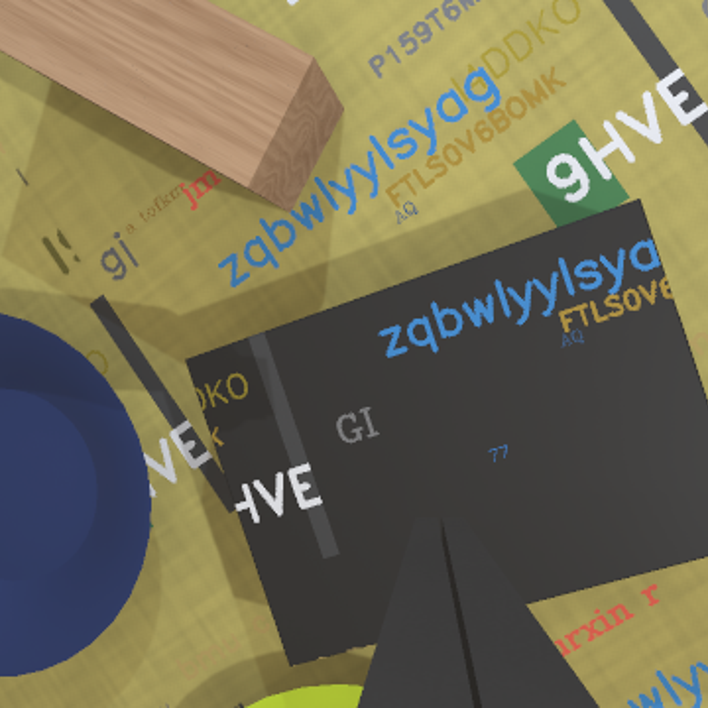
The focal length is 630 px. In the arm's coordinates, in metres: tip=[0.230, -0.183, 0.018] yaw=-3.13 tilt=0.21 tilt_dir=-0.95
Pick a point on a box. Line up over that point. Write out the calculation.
Box: pixel (476, 425)
Where the gripper would land: (448, 462)
Error right in the image ≈ 0.009 m
Error up in the image ≈ 0.012 m
Image right, in the arm's axes = (cos(yaw), sin(yaw)) = (cos(-3.13), sin(-3.13)) = (-1.000, -0.012)
Image up, in the arm's axes = (-sin(yaw), cos(yaw)) = (0.012, -1.000)
Move = error right × image right + error up × image up = 0.009 × (-1.000, -0.012) + 0.012 × (0.012, -1.000) = (-0.009, -0.012) m
Goal = tip + move = (0.230, -0.183) + (-0.009, -0.012) = (0.221, -0.195) m
Distance to move = √((-0.009)² + (-0.012)²) = 0.015 m
Already lined up (within 0.02 m)? 0.015 < 0.02, so yes
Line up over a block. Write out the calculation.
Block: pixel (179, 79)
Where the gripper would land: (448, 462)
Error right in the image ≈ -0.081 m
Error up in the image ≈ 0.119 m
Image right, in the arm's axes = (cos(yaw), sin(yaw)) = (cos(-3.13), sin(-3.13)) = (-1.000, -0.012)
Image up, in the arm's axes = (-sin(yaw), cos(yaw)) = (0.012, -1.000)
Move = error right × image right + error up × image up = -0.081 × (-1.000, -0.012) + 0.119 × (0.012, -1.000) = (0.082, -0.118) m
Goal = tip + move = (0.230, -0.183) + (0.082, -0.118) = (0.312, -0.301) m
Distance to move = √(0.082² + (-0.118)²) = 0.144 m
Already lined up (within 0.02 m)? 0.144 ≥ 0.02, so no
